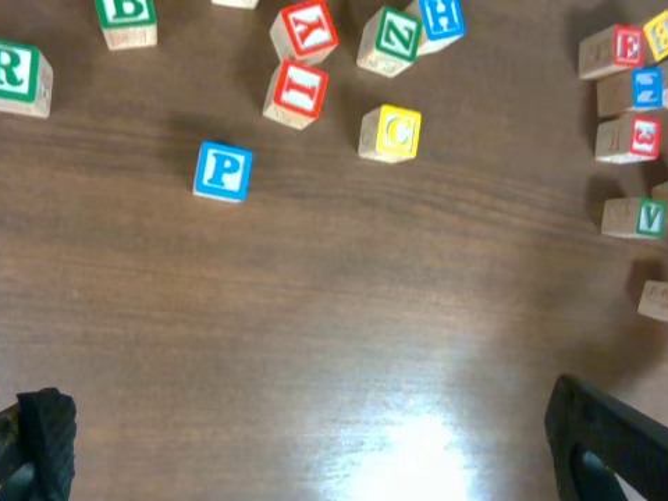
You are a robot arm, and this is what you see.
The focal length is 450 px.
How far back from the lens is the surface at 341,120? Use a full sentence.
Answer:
The camera sees the surface at 341,120 at a depth of 320 millimeters.
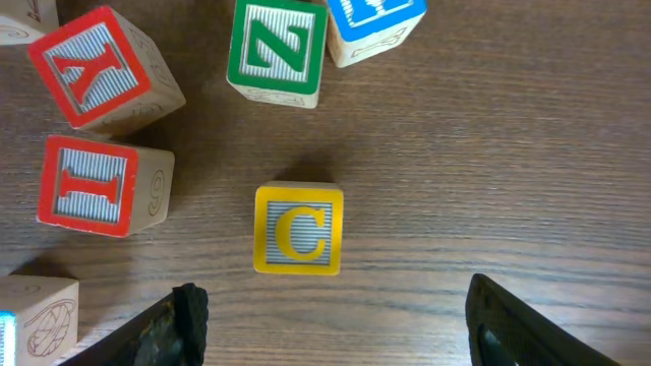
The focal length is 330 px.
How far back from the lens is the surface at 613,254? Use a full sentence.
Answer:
The camera sees the surface at 613,254 at a depth of 149 millimeters.
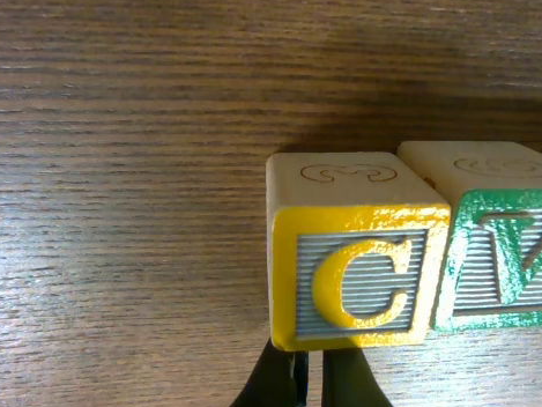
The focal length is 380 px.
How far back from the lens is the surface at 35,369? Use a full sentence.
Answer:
The camera sees the surface at 35,369 at a depth of 110 millimeters.
